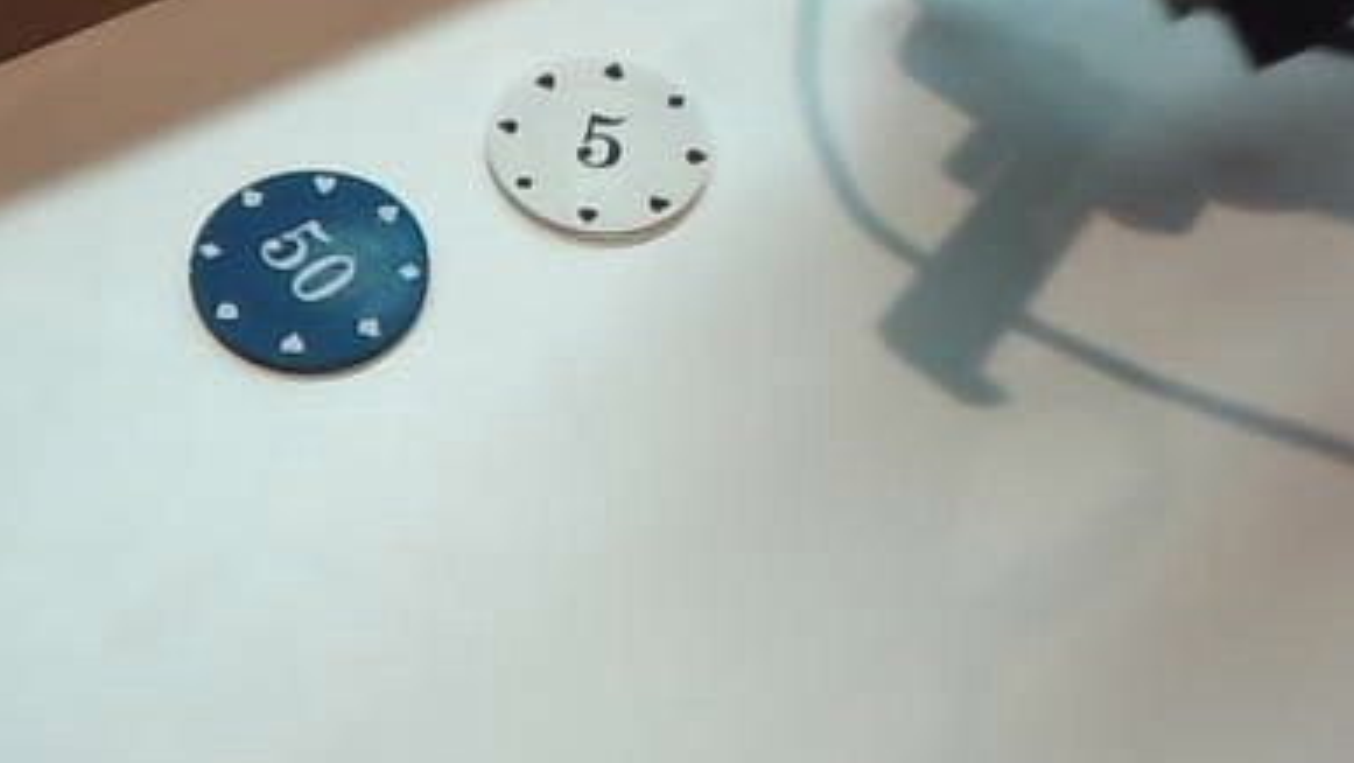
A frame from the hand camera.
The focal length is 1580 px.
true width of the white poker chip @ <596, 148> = 0.04 m
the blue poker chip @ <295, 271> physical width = 0.04 m
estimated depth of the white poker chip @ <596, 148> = 0.27 m
